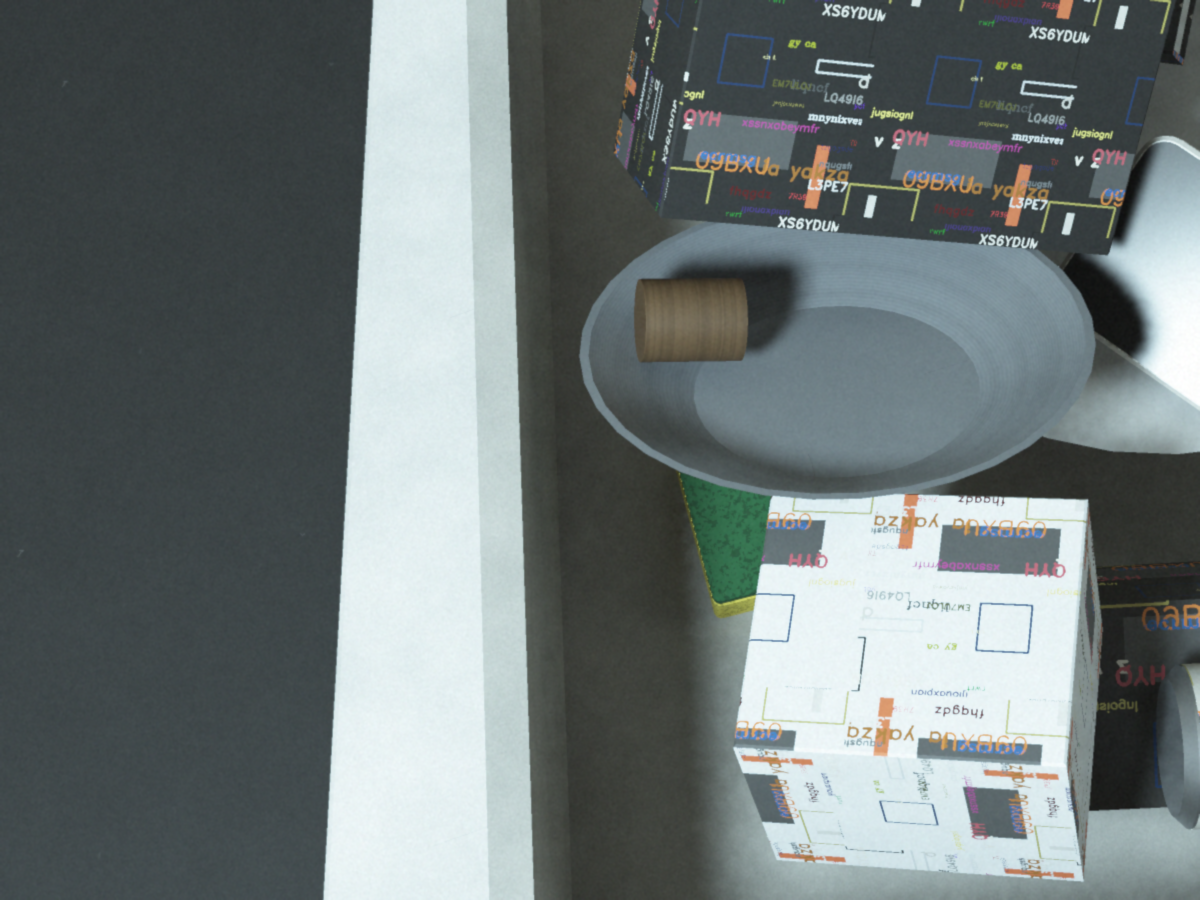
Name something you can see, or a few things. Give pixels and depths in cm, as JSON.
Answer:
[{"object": "plate", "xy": [847, 361], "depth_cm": 88.5}, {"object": "box", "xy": [925, 683], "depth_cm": 77.3}]

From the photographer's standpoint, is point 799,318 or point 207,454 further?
point 207,454

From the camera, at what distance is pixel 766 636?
2.600 ft

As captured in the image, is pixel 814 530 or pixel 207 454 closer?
pixel 814 530

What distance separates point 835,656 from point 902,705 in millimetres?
26

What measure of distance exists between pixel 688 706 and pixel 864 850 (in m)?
0.153

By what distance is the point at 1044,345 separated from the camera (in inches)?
33.99

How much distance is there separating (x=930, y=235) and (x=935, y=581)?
0.142 metres

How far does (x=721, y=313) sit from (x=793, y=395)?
0.038 metres

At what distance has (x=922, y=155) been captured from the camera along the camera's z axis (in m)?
0.864

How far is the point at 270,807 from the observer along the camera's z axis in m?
1.750

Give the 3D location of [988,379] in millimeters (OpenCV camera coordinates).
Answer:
(129, -23, 869)

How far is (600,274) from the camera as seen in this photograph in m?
1.021

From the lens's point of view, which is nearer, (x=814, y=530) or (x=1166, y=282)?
(x=814, y=530)

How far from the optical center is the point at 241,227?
187.9 centimetres

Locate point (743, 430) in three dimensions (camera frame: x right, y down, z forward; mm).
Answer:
(47, -6, 859)

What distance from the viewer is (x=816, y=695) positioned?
77.8 centimetres

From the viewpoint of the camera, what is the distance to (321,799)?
5.739ft
